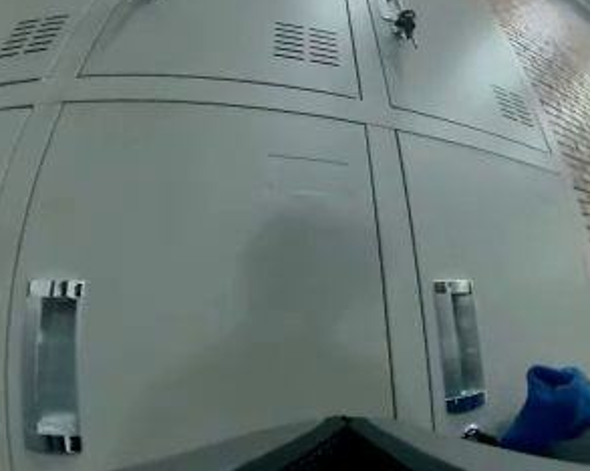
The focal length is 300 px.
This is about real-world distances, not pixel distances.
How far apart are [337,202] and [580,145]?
2.092 meters

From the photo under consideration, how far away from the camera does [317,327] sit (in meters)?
0.198

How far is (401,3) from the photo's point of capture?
1.256 feet

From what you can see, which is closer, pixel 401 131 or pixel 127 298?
pixel 127 298

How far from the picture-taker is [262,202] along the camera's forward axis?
225 mm

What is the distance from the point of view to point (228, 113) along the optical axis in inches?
9.81

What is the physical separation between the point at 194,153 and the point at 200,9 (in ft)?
0.643

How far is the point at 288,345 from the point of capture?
191 millimetres

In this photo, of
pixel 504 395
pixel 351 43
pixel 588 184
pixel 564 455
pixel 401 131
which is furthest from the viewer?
pixel 588 184

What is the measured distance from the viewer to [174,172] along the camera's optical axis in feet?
0.730

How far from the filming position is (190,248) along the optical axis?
8.04 inches

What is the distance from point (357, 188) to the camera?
0.244 meters

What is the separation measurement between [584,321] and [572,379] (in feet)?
0.627

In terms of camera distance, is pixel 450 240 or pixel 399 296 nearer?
pixel 399 296

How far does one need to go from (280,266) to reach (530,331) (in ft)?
0.791

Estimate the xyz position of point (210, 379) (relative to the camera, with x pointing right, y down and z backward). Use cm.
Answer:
(-5.5, 8.7, -17.6)

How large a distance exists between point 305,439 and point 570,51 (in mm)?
3378

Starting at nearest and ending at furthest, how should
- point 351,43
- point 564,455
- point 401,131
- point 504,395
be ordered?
point 564,455 < point 504,395 < point 401,131 < point 351,43

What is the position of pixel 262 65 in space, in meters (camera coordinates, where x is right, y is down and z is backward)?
(-0.034, -0.161, -0.277)

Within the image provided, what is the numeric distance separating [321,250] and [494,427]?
0.208 metres

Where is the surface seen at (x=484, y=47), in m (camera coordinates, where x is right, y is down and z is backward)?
(0.285, -0.313, -0.394)

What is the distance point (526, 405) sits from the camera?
0.136 m

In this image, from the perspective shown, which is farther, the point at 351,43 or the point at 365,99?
the point at 351,43
